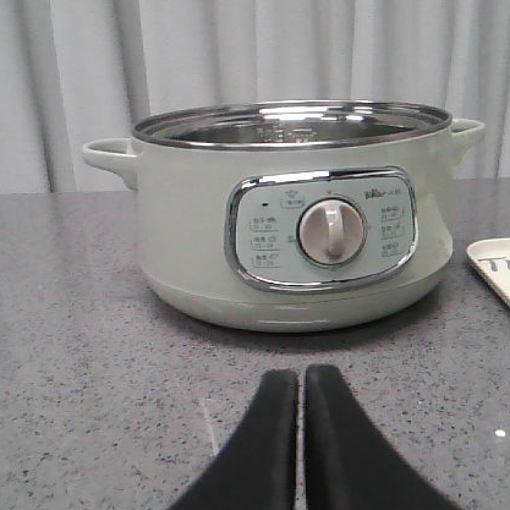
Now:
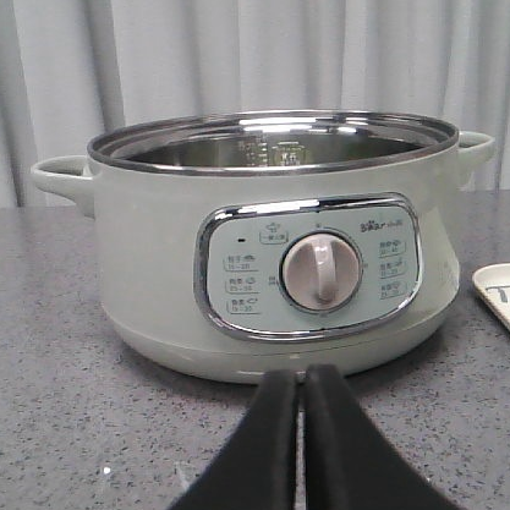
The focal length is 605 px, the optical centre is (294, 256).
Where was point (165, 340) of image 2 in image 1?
[198, 293]
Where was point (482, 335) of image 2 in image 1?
[473, 297]
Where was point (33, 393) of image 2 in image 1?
[84, 340]
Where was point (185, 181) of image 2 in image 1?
[216, 155]
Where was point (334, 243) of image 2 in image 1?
[342, 208]
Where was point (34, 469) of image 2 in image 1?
[92, 395]
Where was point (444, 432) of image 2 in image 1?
[435, 369]
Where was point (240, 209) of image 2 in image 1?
[262, 179]
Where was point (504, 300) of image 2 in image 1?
[494, 269]
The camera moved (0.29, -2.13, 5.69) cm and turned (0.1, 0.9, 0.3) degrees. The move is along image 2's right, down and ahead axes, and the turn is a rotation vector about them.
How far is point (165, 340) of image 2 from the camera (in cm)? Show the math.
Match in image 1: (198, 293)
Lens distortion: small
Without the rotation = (198, 293) rotated by (-0.1, -0.9, -0.3) degrees = (188, 295)
Parallax in y = 295 - 340 = -45 px
Pixels from centre = 295 - 256 = 39 px
Depth = (focal length * move down - pixels from centre * move ahead) / parallax = (605 * (-2.13) - 39 * 5.69) / (-45) = (-1288.65 - 221.91) / (-45) = -1510.56 / (-45) = 33.6 cm
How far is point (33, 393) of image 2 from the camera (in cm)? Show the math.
Match in image 1: (84, 340)
Lens distortion: small
Without the rotation = (84, 340) rotated by (-0.1, -0.9, -0.3) degrees = (74, 343)
Parallax in y = 343 - 393 = -50 px
Pixels from centre = 343 - 256 = 87 px
Depth = (focal length * move down - pixels from centre * move ahead) / parallax = (605 * (-2.13) - 87 * 5.69) / (-50) = (-1288.65 - 495.03) / (-50) = -1783.68 / (-50) = 35.7 cm
